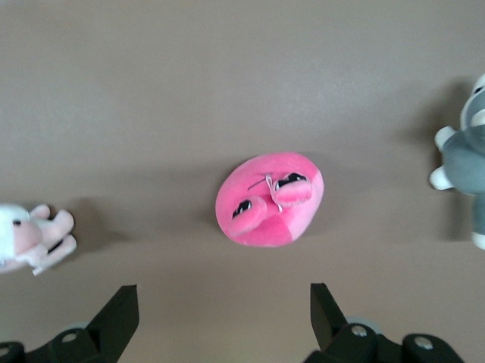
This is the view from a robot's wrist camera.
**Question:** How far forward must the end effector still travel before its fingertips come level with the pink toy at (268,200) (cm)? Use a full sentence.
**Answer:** The axial distance from the jaws to the pink toy at (268,200) is 25.4cm.

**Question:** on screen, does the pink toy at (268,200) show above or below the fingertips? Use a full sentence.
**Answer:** The pink toy at (268,200) appears above the fingertips in the shot.

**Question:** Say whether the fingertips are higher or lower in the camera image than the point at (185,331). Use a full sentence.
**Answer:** The fingertips are higher in the camera image.

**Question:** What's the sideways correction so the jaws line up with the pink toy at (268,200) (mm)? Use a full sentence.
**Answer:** The left-right offset of the pink toy at (268,200) with respect to the end effector is 48mm right.

